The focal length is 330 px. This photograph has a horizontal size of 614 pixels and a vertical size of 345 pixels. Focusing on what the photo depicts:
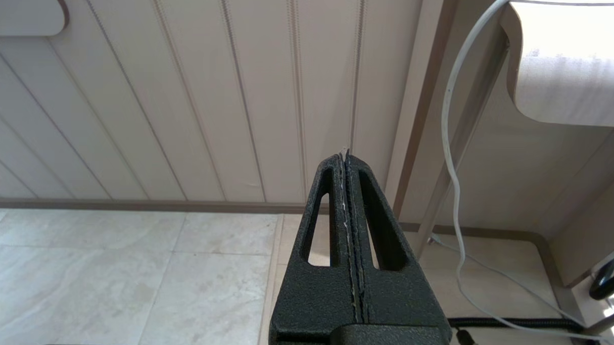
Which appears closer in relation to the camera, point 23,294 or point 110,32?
point 110,32

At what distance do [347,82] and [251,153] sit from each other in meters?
0.31

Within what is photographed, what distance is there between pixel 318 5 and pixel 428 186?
0.52 meters

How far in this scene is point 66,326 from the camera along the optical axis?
807mm

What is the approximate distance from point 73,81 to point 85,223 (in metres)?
0.48

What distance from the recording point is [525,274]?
2.758 ft

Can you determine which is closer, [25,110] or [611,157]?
[611,157]

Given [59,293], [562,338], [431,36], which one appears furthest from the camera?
[59,293]

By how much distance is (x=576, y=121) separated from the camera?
0.850 ft

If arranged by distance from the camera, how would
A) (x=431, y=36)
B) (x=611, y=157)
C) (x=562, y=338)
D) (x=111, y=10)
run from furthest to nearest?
(x=562, y=338), (x=611, y=157), (x=111, y=10), (x=431, y=36)

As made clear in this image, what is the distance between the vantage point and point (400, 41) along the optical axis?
0.62 metres

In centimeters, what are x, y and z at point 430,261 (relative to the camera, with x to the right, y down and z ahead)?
(34.1, 24.6, 89.1)

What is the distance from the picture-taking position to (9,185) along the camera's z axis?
3.250 ft

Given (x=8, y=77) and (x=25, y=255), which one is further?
(x=25, y=255)

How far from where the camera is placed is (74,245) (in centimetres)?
95.5

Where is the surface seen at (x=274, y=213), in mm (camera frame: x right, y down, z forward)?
(-100, 129, 1012)

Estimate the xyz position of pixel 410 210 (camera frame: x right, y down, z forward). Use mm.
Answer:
(295, 111, 926)

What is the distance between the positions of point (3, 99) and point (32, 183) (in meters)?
0.32

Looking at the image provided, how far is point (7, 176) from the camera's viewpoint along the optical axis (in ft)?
3.15

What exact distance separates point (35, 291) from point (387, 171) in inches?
39.07

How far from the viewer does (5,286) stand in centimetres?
89.6

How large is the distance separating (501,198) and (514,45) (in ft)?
2.29

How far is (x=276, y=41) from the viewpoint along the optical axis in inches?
25.03
